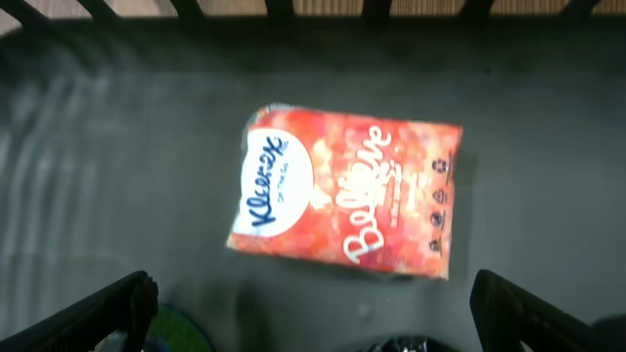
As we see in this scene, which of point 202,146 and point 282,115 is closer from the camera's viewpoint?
point 282,115

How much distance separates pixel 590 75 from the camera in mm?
133

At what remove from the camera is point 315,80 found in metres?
0.140

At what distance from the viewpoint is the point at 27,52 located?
14.0 centimetres

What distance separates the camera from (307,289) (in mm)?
129

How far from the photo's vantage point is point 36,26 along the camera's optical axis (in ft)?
0.440

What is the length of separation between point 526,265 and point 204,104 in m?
0.151

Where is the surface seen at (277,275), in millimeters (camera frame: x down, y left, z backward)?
(40, 15, -130)

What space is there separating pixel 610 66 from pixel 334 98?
0.117 metres

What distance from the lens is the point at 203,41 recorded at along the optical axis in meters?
0.142

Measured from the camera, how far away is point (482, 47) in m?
0.136

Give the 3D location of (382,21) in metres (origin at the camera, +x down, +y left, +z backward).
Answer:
(-0.066, -0.029, -0.134)

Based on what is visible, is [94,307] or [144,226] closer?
[94,307]

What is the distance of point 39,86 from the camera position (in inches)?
5.67

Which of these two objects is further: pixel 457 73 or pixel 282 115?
pixel 457 73

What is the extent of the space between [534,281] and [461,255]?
0.099 feet

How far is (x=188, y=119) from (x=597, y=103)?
0.176 m

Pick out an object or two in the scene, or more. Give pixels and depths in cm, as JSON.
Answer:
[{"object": "Kleenex tissue pack", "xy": [348, 199], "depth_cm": 10.1}]
